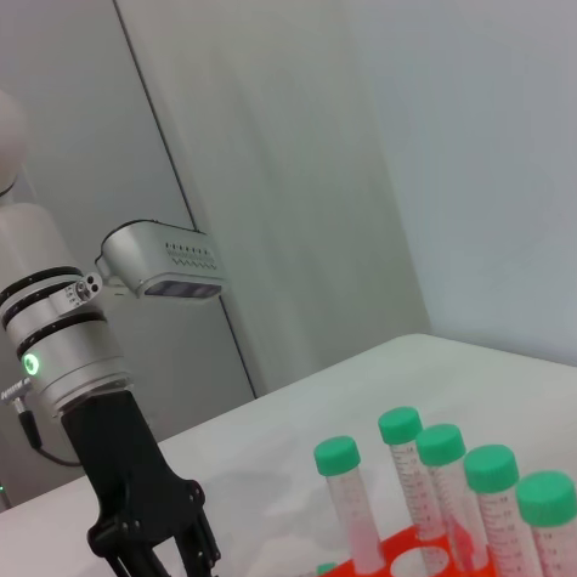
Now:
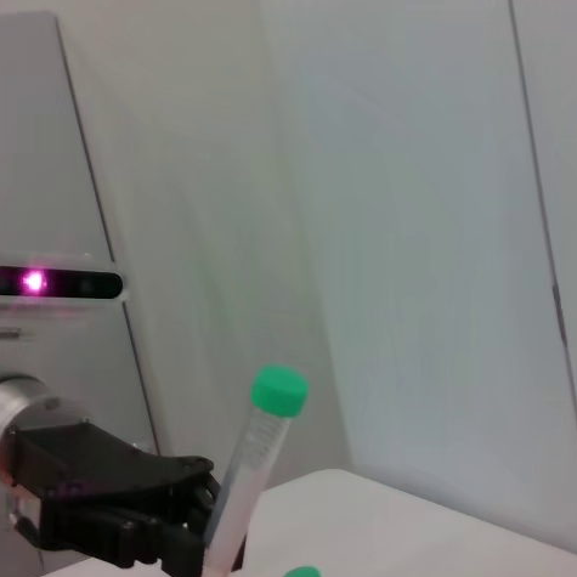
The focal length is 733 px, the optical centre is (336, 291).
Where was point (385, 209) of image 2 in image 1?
[451, 40]
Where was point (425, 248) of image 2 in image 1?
[500, 78]
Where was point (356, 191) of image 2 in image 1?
[416, 25]
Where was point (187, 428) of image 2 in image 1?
[261, 312]
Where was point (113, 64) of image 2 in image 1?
out of view
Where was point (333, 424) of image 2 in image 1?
[407, 292]
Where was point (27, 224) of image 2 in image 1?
[78, 122]
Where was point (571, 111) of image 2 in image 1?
out of view
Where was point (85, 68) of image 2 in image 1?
out of view
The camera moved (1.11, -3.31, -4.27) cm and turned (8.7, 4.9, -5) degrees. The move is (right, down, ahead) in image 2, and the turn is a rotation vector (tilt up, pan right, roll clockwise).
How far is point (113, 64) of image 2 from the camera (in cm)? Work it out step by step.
Same point in image 1: out of view, so can't triangulate
Estimated depth ≈ 167.1 cm
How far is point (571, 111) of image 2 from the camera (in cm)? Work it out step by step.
Same point in image 1: out of view, so can't triangulate
Estimated depth ≈ 53.4 cm
